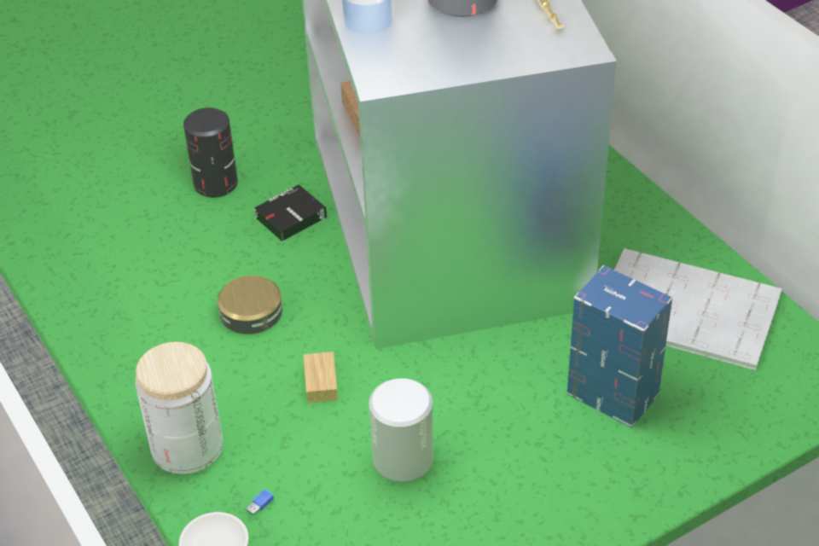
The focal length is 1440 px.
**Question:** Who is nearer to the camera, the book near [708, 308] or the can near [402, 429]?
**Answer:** The can

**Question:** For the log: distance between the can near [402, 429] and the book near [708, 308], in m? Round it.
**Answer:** 0.5m

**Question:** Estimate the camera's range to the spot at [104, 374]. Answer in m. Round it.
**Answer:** 1.9m

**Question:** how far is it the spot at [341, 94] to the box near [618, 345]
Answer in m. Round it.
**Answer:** 0.5m

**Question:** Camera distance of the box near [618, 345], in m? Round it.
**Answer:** 1.7m

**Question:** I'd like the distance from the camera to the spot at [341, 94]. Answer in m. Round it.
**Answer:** 1.9m

